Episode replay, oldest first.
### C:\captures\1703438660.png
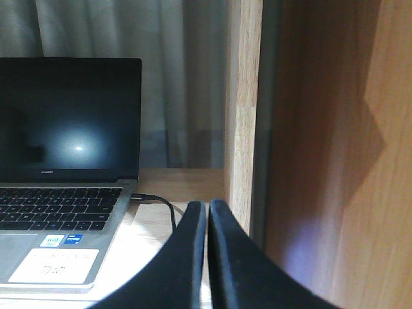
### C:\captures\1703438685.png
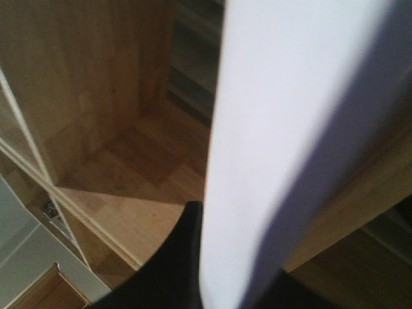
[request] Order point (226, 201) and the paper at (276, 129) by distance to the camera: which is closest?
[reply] paper at (276, 129)
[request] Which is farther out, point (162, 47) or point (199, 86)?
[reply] point (199, 86)
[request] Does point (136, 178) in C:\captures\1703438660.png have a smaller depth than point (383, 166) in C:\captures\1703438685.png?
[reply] no
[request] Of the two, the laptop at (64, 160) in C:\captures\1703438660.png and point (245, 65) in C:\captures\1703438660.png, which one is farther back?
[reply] laptop at (64, 160) in C:\captures\1703438660.png
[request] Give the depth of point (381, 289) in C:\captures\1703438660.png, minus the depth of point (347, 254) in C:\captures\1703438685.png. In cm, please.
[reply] -25.7
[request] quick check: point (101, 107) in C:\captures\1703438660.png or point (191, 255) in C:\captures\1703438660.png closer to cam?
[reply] point (191, 255) in C:\captures\1703438660.png
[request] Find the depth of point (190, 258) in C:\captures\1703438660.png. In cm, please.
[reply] 7.9
